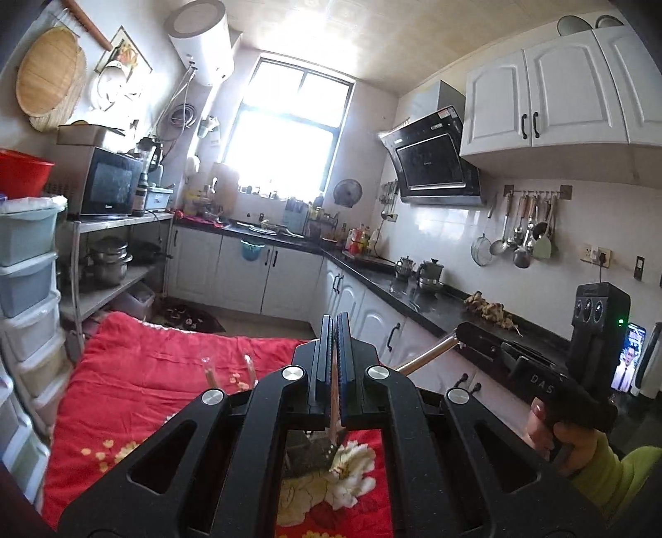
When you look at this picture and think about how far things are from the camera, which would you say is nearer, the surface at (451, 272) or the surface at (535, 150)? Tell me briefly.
The surface at (535, 150) is closest.
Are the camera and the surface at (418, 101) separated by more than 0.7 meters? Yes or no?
yes
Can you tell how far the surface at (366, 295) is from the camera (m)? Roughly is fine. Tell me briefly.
It's about 1.3 meters away.
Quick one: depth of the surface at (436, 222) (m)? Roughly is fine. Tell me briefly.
1.7 meters.
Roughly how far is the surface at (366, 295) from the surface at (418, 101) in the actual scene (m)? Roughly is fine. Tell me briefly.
roughly 1.4 meters
